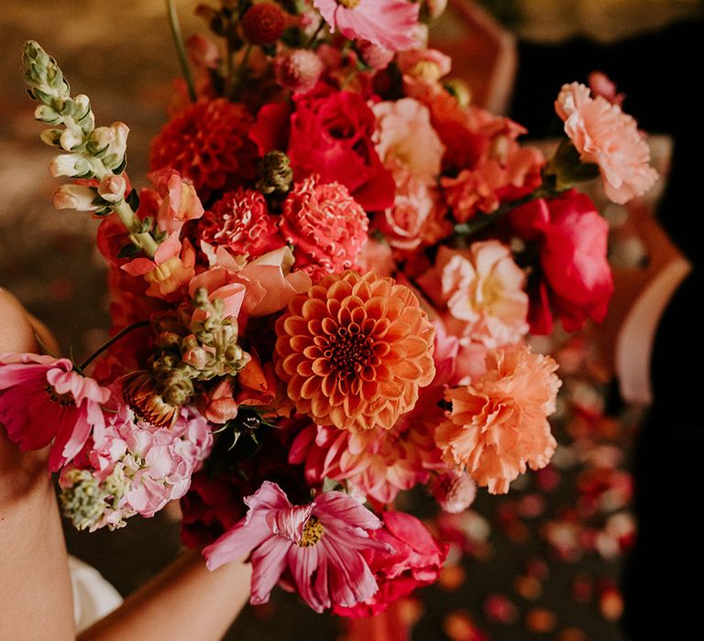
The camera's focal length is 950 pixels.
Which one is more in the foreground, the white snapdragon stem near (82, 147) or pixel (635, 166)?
The white snapdragon stem near (82, 147) is in front.
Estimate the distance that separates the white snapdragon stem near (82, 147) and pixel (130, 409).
They're about 12.4 cm apart.
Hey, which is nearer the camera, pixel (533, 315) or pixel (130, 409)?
It's pixel (130, 409).
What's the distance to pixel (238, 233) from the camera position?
Close to 48.9 cm.
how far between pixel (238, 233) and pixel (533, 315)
I get 20.3 cm.
